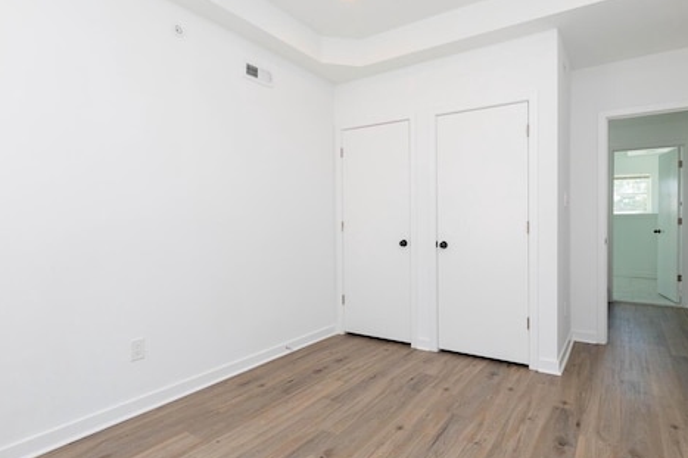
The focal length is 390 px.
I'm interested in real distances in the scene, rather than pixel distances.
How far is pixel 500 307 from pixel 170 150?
263 centimetres

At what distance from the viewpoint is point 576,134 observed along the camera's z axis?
3.50 meters

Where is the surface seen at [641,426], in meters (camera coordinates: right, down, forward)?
(1.63, 1.08, 2.01)

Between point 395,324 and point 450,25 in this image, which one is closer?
point 450,25

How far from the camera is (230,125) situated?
2939 mm

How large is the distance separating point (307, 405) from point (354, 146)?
92.7 inches

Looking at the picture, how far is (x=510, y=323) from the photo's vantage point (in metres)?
2.97

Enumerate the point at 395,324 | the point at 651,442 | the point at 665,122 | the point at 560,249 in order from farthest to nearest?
the point at 665,122, the point at 395,324, the point at 560,249, the point at 651,442

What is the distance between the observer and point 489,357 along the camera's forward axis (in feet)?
10.1

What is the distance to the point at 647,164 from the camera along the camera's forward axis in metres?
7.12

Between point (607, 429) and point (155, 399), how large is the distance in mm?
2617

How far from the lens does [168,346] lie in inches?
102

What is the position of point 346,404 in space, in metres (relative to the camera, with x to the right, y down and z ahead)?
(0.03, 1.09, 2.45)

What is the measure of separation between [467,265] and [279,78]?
2.21m

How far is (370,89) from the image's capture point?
3693 millimetres

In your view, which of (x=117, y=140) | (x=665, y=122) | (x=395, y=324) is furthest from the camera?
(x=665, y=122)

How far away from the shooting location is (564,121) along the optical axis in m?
3.13

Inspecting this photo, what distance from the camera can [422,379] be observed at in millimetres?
2781

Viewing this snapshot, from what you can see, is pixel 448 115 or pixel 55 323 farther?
pixel 448 115

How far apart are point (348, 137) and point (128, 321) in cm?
242

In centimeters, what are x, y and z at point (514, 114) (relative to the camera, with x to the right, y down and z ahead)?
(132, -88, 290)

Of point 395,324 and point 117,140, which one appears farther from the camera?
point 395,324

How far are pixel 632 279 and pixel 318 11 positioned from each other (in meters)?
6.26
